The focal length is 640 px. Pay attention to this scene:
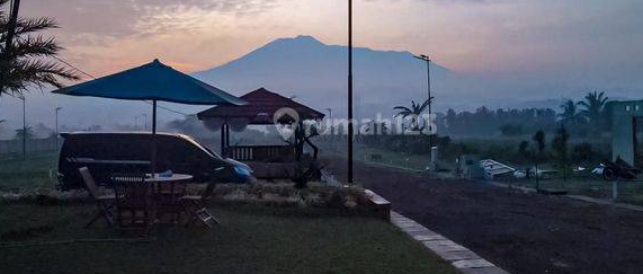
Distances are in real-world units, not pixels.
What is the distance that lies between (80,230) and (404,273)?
4.61 m

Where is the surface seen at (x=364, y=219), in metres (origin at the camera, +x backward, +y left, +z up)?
(-10.66, -0.71, -1.36)

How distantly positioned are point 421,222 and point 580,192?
8.81 m

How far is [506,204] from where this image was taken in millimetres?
15713

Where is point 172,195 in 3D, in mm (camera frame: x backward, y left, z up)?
(-9122, 2065, -814)

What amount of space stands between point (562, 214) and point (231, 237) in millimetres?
8120

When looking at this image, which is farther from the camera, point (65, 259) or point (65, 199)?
point (65, 199)

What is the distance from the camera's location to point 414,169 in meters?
31.1

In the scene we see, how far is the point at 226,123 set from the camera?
20426 millimetres

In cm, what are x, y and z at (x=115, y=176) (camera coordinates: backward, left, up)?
(-847, 265, -51)

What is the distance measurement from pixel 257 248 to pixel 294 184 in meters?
5.57

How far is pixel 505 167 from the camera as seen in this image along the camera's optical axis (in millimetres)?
27333

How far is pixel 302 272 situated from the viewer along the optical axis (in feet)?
21.4

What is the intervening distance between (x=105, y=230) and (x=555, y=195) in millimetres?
13334

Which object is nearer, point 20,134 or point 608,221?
point 608,221

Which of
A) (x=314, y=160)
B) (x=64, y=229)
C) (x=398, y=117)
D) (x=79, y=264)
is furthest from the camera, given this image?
(x=398, y=117)

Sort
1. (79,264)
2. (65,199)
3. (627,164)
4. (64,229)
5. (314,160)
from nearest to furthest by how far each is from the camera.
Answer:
(79,264)
(64,229)
(65,199)
(314,160)
(627,164)

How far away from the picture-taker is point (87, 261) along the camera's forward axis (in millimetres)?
6949

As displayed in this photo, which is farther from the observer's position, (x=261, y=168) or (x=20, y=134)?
(x=20, y=134)

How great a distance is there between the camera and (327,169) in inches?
1042

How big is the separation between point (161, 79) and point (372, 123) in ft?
201

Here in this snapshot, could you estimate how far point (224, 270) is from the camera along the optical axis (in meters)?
6.57

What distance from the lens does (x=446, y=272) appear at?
22.0 feet
